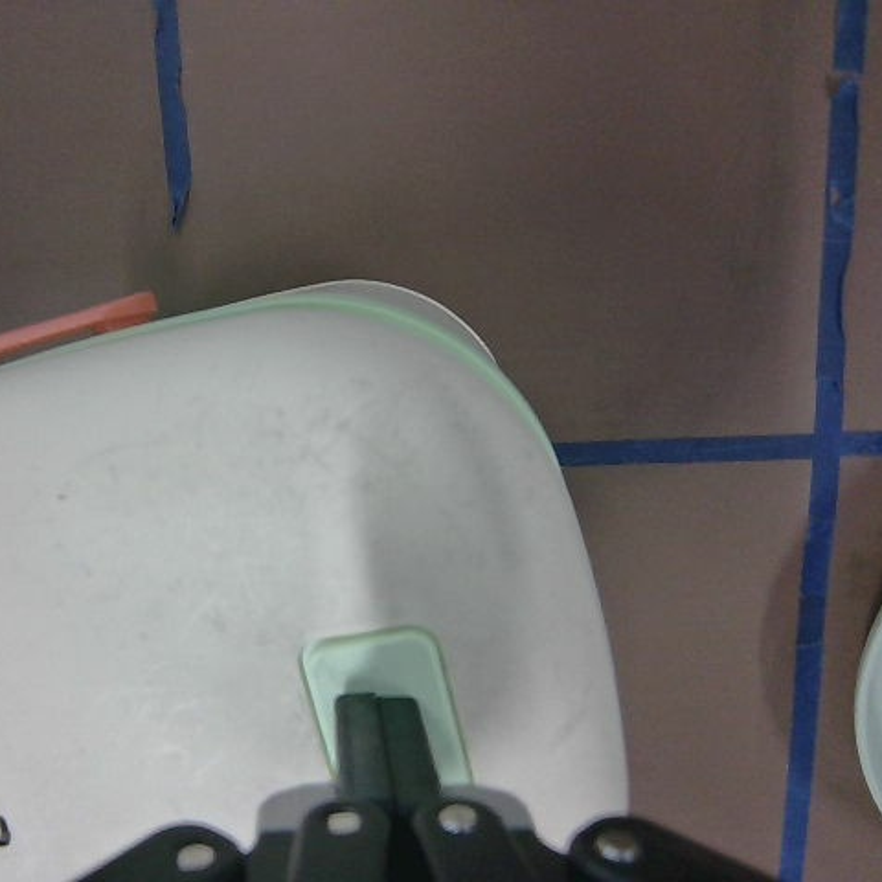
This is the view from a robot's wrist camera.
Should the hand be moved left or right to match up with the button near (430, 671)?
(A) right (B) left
(A) right
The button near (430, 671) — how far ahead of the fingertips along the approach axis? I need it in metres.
0.006 metres
